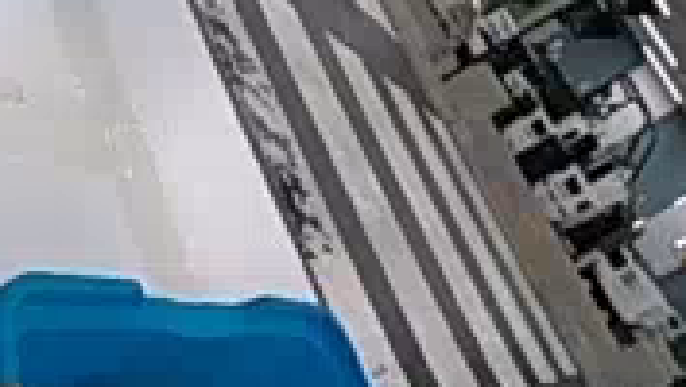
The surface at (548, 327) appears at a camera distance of 6.31 metres.
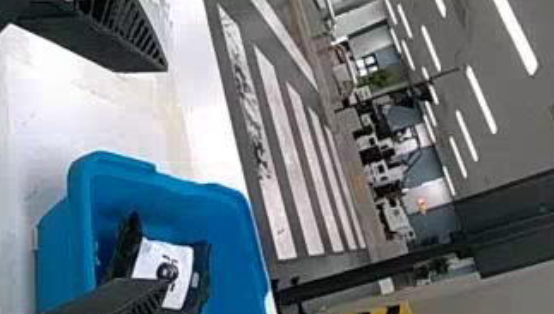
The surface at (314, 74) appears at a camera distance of 7.30 metres.
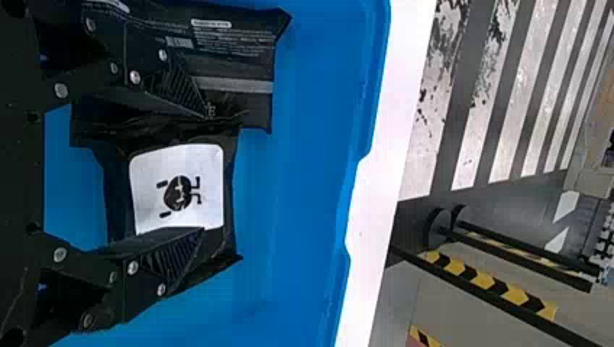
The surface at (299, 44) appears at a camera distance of 0.25 metres.
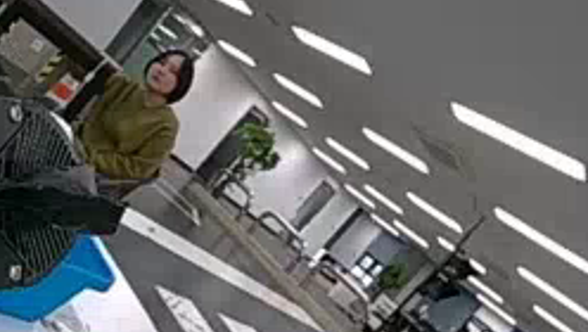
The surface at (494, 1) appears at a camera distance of 3.28 metres.
